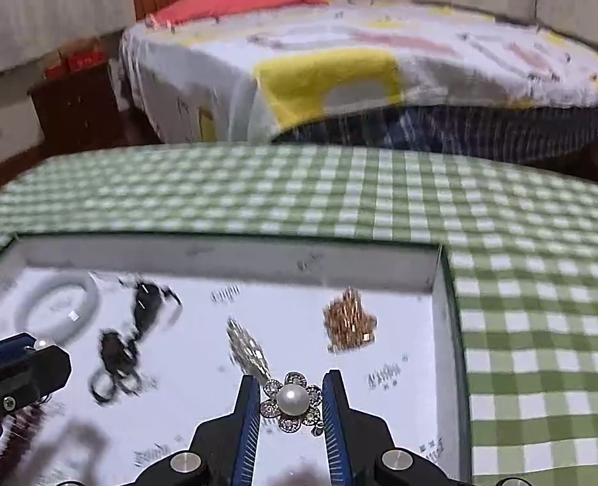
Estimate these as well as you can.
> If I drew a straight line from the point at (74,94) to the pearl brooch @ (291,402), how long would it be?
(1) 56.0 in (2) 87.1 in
2
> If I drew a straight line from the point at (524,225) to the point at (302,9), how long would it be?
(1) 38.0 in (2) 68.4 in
2
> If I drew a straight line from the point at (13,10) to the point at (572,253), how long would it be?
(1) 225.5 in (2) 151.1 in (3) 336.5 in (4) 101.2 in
4
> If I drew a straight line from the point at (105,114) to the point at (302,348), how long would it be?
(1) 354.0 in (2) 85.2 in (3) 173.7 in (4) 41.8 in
2
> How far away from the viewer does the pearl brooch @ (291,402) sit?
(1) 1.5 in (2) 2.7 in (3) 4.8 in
3
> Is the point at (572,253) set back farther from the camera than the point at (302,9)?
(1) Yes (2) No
2
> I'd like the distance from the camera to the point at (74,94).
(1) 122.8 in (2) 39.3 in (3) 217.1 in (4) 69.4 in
4
